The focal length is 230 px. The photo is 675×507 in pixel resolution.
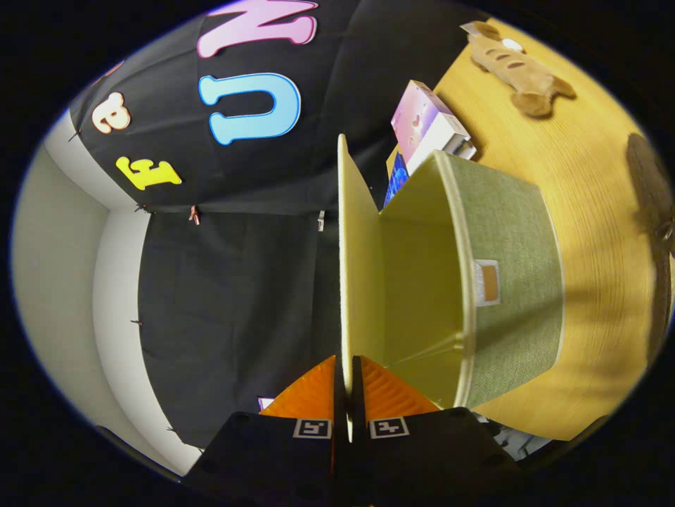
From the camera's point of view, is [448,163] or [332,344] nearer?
[448,163]

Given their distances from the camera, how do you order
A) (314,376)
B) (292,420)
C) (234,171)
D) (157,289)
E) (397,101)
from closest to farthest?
1. (292,420)
2. (314,376)
3. (397,101)
4. (234,171)
5. (157,289)

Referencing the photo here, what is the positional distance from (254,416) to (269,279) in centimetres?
101.5

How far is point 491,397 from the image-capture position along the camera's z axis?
133mm

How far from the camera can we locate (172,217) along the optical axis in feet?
3.478

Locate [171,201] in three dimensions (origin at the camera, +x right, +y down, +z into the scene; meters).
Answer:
(-0.912, -0.337, 0.991)

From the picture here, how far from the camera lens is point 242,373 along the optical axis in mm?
889

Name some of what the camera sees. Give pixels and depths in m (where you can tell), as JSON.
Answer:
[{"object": "open box", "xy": [512, 282], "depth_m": 0.156}, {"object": "worktop", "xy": [597, 211]}, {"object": "lid", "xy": [354, 267]}]

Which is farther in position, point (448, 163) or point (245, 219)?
point (245, 219)

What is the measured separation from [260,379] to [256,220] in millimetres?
895

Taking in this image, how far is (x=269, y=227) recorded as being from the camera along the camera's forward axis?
3.600 ft

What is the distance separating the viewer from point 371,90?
47.5 centimetres

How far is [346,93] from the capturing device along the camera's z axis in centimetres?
49.2

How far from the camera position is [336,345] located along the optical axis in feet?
3.171

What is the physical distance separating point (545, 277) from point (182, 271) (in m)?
1.312

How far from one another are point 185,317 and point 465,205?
1.224 meters

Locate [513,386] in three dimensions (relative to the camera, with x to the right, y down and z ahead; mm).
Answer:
(171, 148, 137)

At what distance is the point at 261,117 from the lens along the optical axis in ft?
1.851
